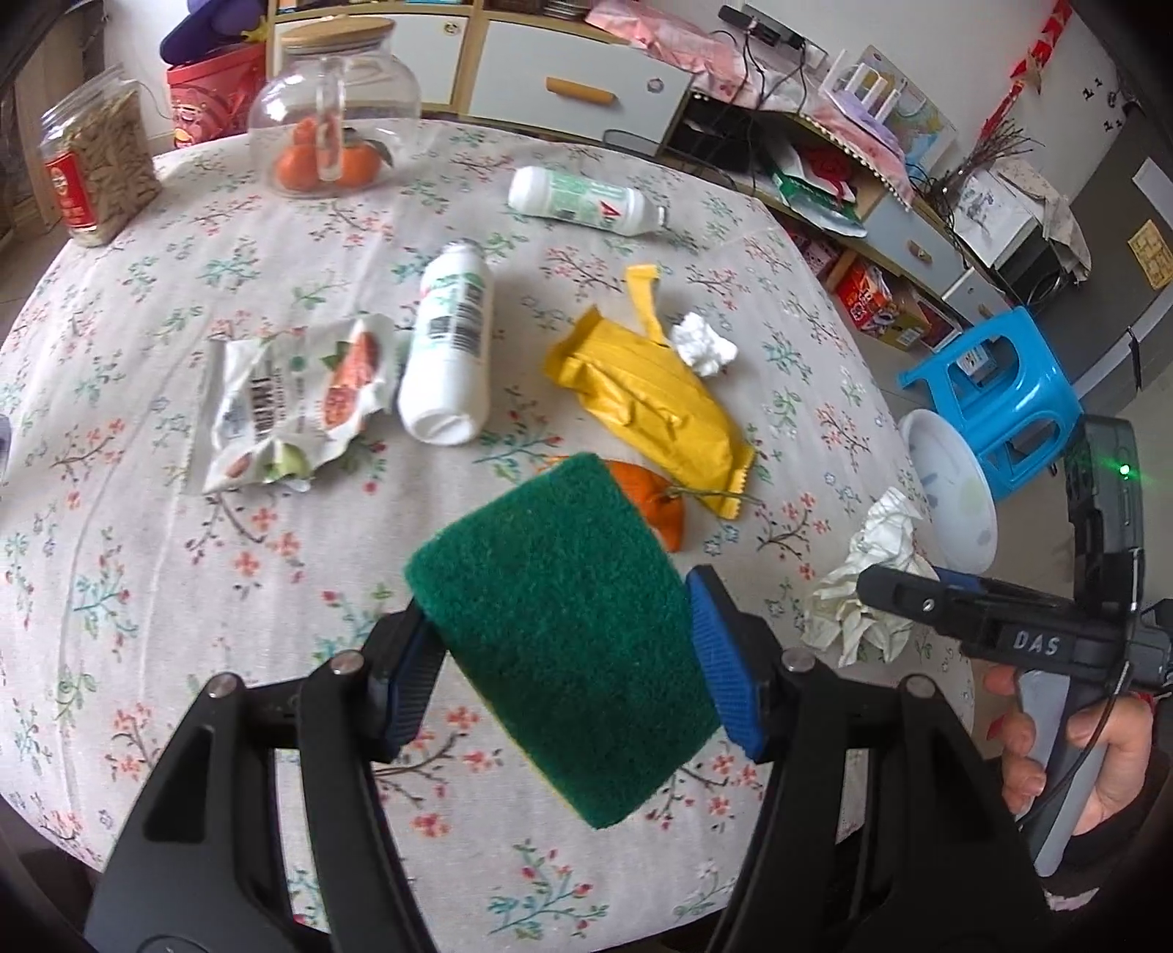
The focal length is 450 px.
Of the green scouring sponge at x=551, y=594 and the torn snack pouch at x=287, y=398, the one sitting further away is the torn snack pouch.
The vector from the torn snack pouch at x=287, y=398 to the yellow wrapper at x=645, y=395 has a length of 171 millimetres.
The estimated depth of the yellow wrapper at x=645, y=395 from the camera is 223 millimetres.
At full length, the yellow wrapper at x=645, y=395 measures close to 121 millimetres.
